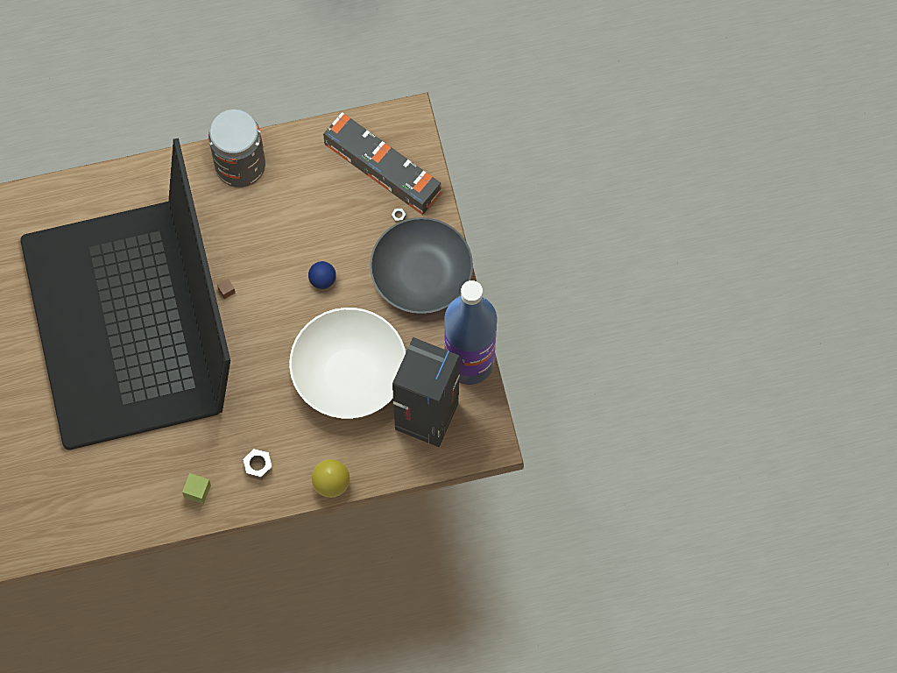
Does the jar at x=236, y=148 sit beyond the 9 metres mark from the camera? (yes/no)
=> no
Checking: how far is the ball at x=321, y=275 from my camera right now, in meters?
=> 3.61 metres
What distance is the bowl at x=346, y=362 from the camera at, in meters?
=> 3.60 metres
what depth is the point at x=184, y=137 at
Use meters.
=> 4.47 metres
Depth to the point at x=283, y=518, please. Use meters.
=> 3.53 metres
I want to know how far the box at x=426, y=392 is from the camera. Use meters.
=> 3.36 metres
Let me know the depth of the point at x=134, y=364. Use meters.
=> 3.59 metres
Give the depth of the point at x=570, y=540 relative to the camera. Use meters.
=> 4.21 metres
